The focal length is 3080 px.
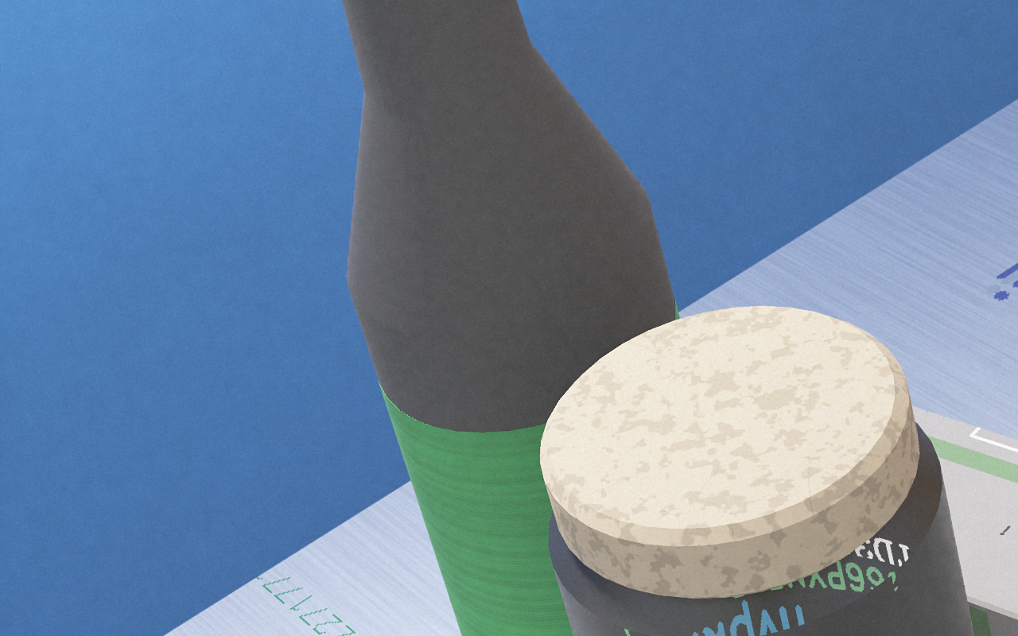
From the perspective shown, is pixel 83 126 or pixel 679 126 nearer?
pixel 83 126

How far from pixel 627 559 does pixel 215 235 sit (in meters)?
0.400

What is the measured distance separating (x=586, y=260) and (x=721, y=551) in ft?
0.305

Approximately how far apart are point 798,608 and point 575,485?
4.2 cm

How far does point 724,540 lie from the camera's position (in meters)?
0.488

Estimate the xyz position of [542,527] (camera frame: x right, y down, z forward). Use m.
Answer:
(0.006, 0.040, 0.592)

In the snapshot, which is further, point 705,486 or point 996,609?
point 996,609

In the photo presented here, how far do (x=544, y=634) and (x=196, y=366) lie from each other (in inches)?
11.96

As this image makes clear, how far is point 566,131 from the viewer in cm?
56.6

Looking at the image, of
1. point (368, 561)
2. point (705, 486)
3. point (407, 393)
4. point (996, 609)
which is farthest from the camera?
point (368, 561)

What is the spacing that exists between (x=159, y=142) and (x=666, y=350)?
1.160 ft

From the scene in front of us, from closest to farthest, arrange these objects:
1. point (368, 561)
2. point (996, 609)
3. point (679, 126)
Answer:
point (996, 609) < point (368, 561) < point (679, 126)

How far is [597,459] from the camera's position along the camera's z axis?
1.672 feet

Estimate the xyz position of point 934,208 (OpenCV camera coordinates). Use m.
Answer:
(0.112, -0.029, 0.806)

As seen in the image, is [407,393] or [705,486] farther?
[407,393]

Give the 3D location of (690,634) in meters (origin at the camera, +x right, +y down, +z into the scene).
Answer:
(0.029, 0.051, 0.499)

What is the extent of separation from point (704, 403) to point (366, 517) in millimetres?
254

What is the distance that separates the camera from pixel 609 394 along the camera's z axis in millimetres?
523

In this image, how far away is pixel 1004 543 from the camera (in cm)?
64.2

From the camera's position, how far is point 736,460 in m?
0.501

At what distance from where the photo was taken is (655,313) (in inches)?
22.98

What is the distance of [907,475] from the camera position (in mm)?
504

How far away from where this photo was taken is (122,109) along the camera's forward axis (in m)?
0.845
